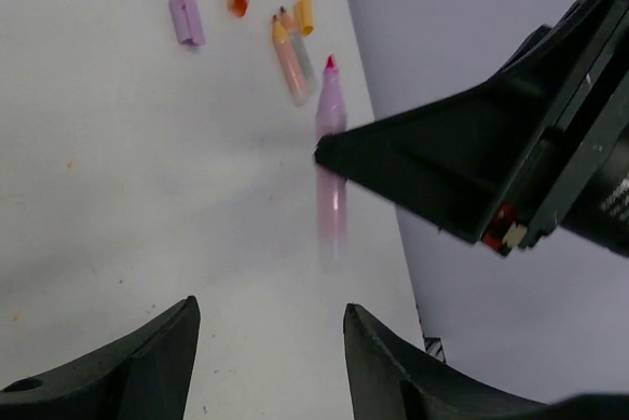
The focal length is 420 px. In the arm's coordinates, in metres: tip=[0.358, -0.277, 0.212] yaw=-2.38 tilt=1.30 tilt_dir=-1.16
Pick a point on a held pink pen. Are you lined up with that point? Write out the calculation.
Held pink pen: pixel (331, 206)
Spot straight below the gripper: (43, 332)
Offset right in the picture: about 0.051 m
Offset up in the picture: about 0.056 m
Picture right, in the arm's axes = (cos(yaw), sin(yaw)) = (cos(-2.38), sin(-2.38)) = (-0.724, -0.690)
Picture up, in the arm's axes = (-sin(yaw), cos(yaw)) = (0.690, -0.724)
Move = offset right * picture right + offset up * picture up = 0.051 * (-0.724, -0.690) + 0.056 * (0.690, -0.724) = (0.002, -0.076) m
Goal = tip + move = (0.358, -0.277) + (0.002, -0.076) = (0.360, -0.353) m
Distance to move = sqrt(0.002^2 + (-0.076)^2) = 0.076 m
Lined up (within 0.02 m)? 0.076 >= 0.02, so no
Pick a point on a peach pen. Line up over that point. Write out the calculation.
Peach pen: pixel (289, 58)
Spot straight below the gripper: (43, 332)
Offset right in the picture: about 0.210 m
Offset up in the picture: about 0.329 m
Picture right, in the arm's axes = (cos(yaw), sin(yaw)) = (cos(-2.38), sin(-2.38)) = (-0.724, -0.690)
Picture up, in the arm's axes = (-sin(yaw), cos(yaw)) = (0.690, -0.724)
Move = offset right * picture right + offset up * picture up = 0.210 * (-0.724, -0.690) + 0.329 * (0.690, -0.724) = (0.075, -0.383) m
Goal = tip + move = (0.358, -0.277) + (0.075, -0.383) = (0.433, -0.660) m
Distance to move = sqrt(0.075^2 + (-0.383)^2) = 0.390 m
Lined up to begin with (within 0.02 m)? 0.390 >= 0.02, so no
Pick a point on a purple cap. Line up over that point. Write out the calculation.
Purple cap: pixel (187, 18)
Spot straight below the gripper: (43, 332)
Offset right in the picture: about 0.067 m
Offset up in the picture: about 0.277 m
Picture right, in the arm's axes = (cos(yaw), sin(yaw)) = (cos(-2.38), sin(-2.38)) = (-0.724, -0.690)
Picture up, in the arm's axes = (-sin(yaw), cos(yaw)) = (0.690, -0.724)
Move = offset right * picture right + offset up * picture up = 0.067 * (-0.724, -0.690) + 0.277 * (0.690, -0.724) = (0.143, -0.247) m
Goal = tip + move = (0.358, -0.277) + (0.143, -0.247) = (0.501, -0.524) m
Distance to move = sqrt(0.143^2 + (-0.247)^2) = 0.285 m
Lined up to begin with (within 0.02 m)? 0.285 >= 0.02, so no
